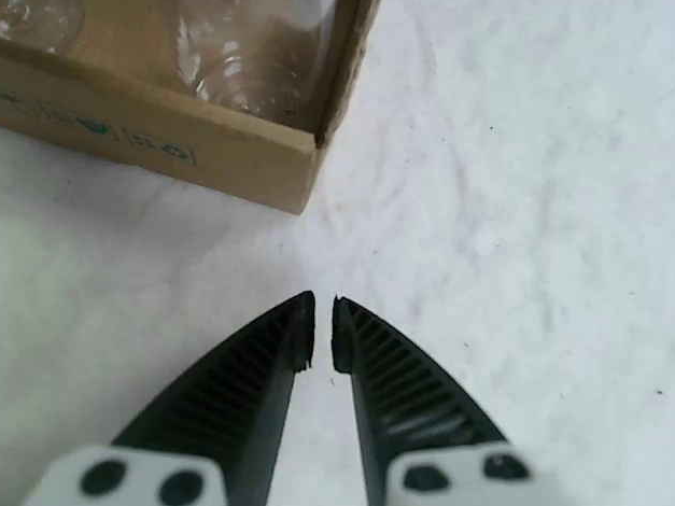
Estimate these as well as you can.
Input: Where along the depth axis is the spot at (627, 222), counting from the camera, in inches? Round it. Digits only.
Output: 7
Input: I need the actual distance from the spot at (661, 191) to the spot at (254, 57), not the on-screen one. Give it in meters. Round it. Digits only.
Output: 0.16
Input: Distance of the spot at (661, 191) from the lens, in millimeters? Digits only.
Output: 187
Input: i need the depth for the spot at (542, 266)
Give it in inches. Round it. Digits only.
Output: 7
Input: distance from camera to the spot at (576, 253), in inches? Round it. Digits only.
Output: 7
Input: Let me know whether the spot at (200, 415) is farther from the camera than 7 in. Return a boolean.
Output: false
